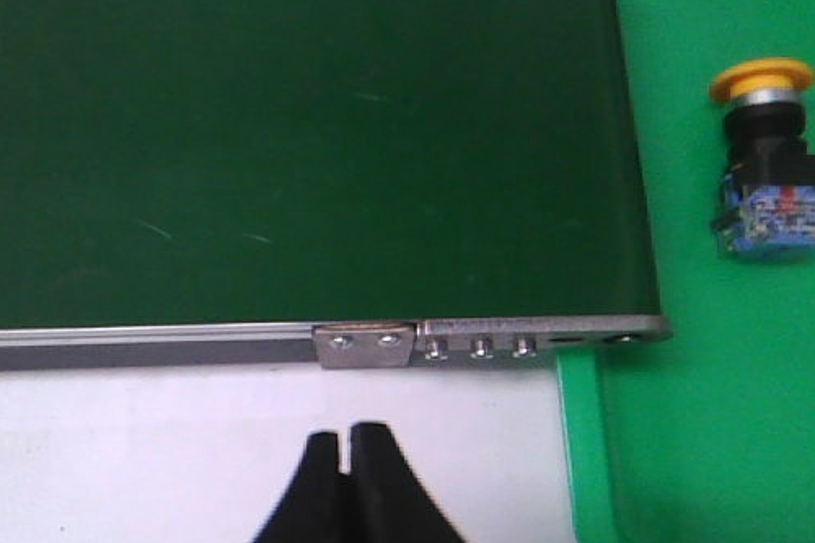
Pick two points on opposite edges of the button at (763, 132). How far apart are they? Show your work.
True size ~ 7.5 cm
Edges: (754, 61), (779, 254)
Size in the image = sqrt((779 - 754)**2 + (254 - 61)**2) = 195 px
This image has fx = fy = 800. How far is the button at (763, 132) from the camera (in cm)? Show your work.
Distance from the camera = focal length * true size / size in the image = 800 * 7.5 / 195 = 30.8 cm
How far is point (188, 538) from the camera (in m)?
0.304
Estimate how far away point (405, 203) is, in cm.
26.5
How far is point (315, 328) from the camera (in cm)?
25.5
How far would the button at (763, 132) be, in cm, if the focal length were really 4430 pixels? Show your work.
Distance from the camera = focal length * true size / size in the image = 4430 * 7.5 / 195 = 170.4 cm
